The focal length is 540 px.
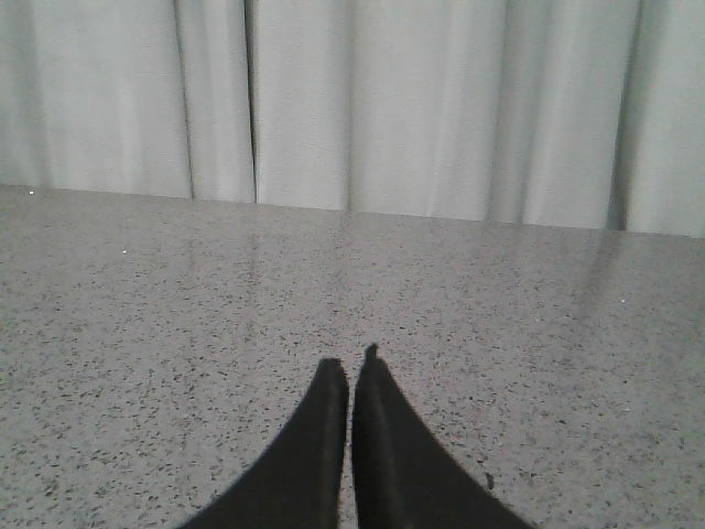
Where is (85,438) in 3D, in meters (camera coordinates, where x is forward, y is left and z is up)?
(0.246, 0.120, -0.088)

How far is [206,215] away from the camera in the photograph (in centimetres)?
56.6

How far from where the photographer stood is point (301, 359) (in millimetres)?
315

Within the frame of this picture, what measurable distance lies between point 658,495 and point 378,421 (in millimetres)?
208

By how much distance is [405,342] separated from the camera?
342 millimetres

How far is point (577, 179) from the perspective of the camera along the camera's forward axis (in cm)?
59.8

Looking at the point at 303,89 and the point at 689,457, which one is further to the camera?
the point at 303,89

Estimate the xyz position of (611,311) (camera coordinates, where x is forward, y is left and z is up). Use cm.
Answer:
(40.7, -19.3, -5.1)

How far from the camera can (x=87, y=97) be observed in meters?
0.583

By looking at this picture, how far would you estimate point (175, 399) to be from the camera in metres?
0.275

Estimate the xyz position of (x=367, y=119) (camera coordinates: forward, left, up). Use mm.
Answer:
(608, -16, 138)

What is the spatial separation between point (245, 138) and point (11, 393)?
0.372 m

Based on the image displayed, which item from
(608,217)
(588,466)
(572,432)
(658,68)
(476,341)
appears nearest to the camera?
(588,466)

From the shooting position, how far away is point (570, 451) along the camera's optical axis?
256 millimetres

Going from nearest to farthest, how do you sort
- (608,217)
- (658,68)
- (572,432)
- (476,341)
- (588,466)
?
1. (588,466)
2. (572,432)
3. (476,341)
4. (658,68)
5. (608,217)

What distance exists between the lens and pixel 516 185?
61.7 centimetres

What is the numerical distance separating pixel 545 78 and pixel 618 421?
1.302 ft

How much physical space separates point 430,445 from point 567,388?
255 millimetres

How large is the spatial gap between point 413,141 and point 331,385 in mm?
526

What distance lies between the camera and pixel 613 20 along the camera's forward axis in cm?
55.0

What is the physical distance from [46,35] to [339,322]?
0.456 m

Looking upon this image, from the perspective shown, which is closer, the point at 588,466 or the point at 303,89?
the point at 588,466

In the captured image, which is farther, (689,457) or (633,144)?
(633,144)
